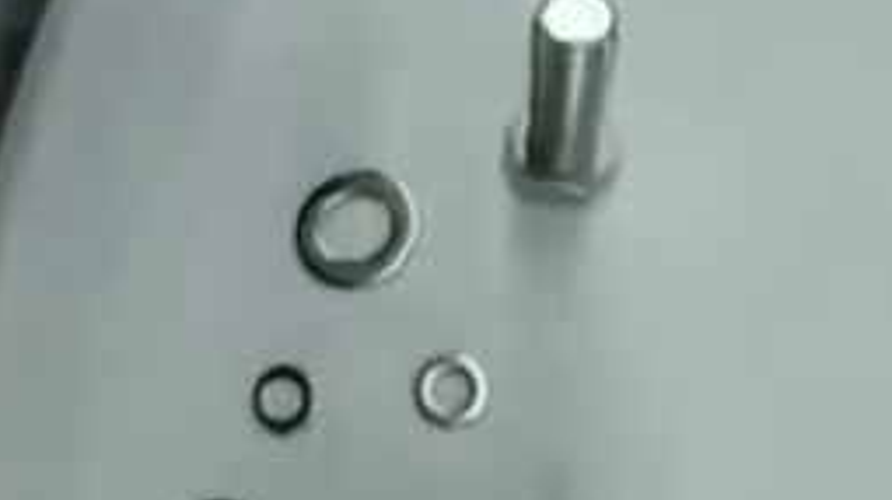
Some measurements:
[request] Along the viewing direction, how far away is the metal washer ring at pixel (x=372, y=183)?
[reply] Approximately 8.1 inches
